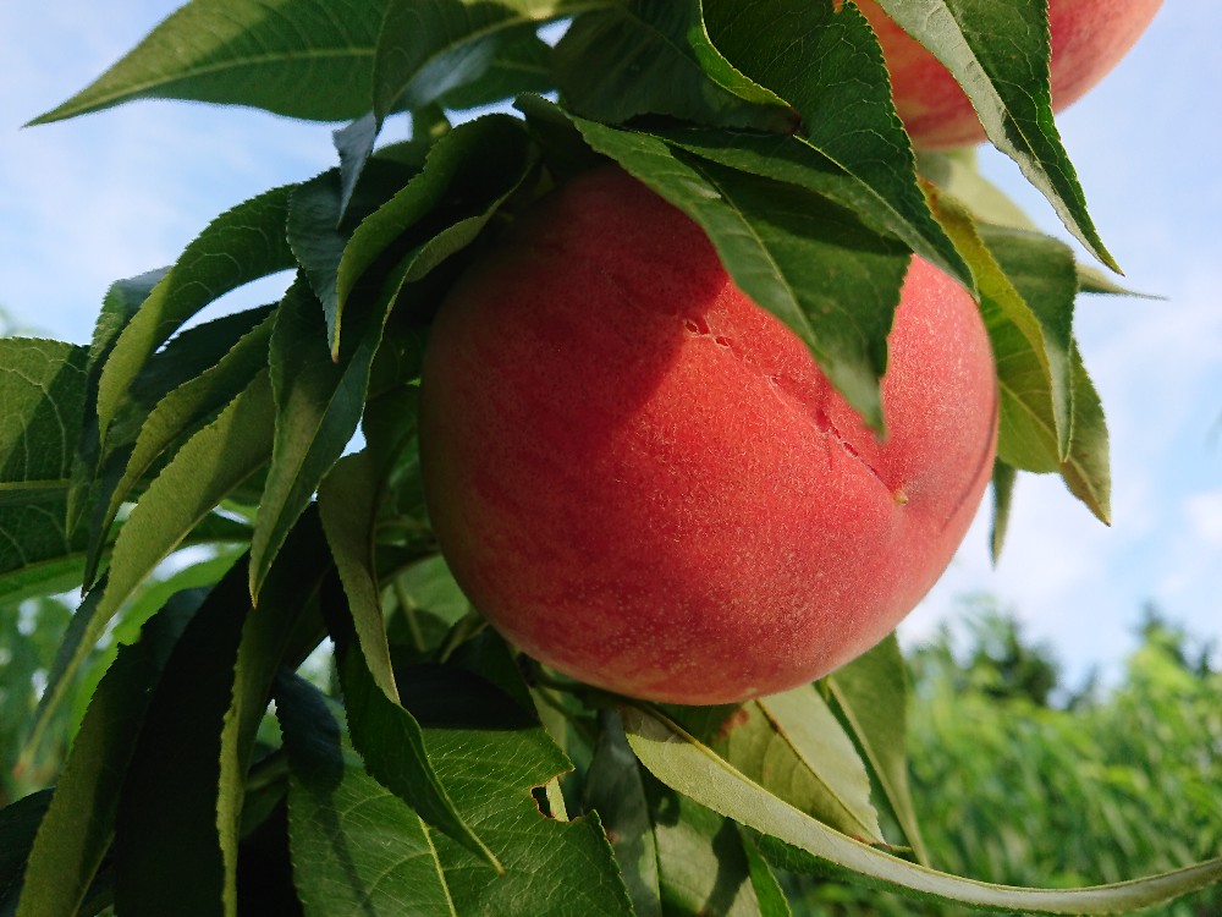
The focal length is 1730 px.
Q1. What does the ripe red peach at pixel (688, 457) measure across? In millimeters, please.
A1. 86

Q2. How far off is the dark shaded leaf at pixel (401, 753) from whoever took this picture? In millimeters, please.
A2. 250

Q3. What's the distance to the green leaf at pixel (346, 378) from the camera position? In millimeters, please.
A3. 245

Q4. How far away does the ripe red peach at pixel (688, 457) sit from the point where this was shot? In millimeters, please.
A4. 256

